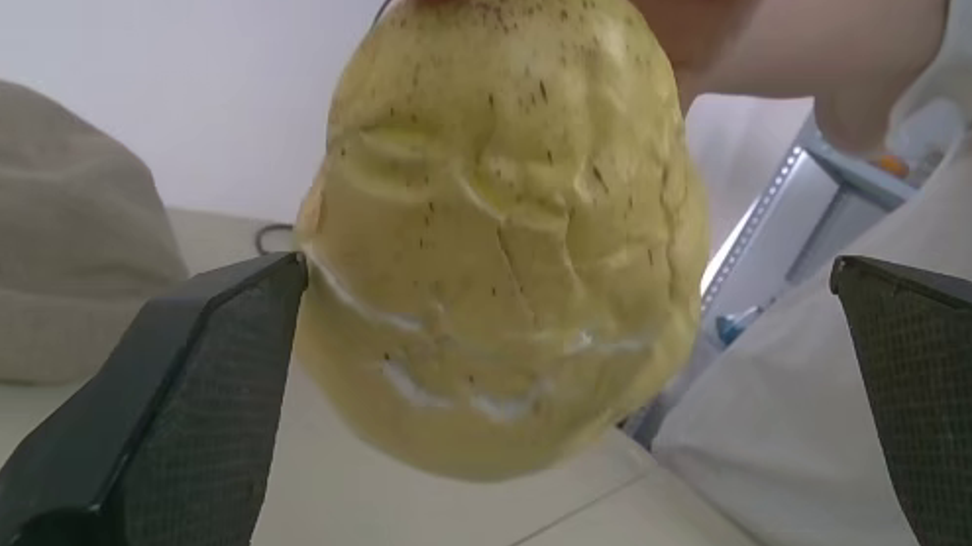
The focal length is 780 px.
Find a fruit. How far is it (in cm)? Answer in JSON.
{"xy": [503, 228], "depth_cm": 8.9}
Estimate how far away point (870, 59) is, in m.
0.297
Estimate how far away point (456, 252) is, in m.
0.089
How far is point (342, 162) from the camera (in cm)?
9.1
